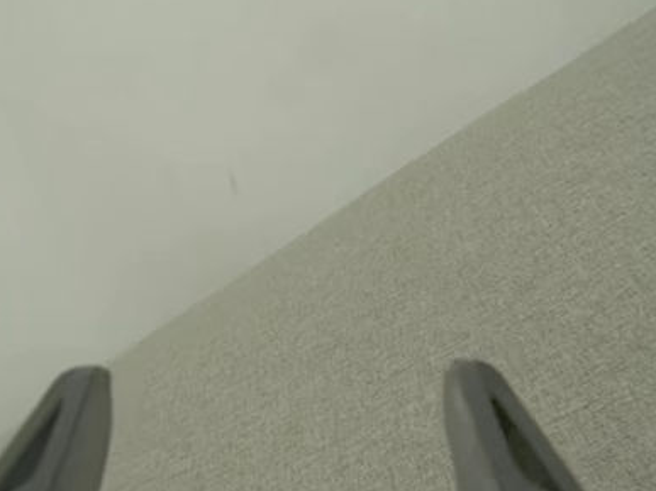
The 3D distance between the surface at (326, 46) and the surface at (399, 149) comes to 0.097 metres.
Given the surface at (399, 149) and the surface at (150, 400), the farther one from the lens is the surface at (399, 149).
For the surface at (356, 209) versus the surface at (639, 193), the deeper object is the surface at (356, 209).
The distance between the lens and the surface at (190, 83) is 0.643 metres.
The camera sees the surface at (326, 46) at a depth of 0.635 metres.
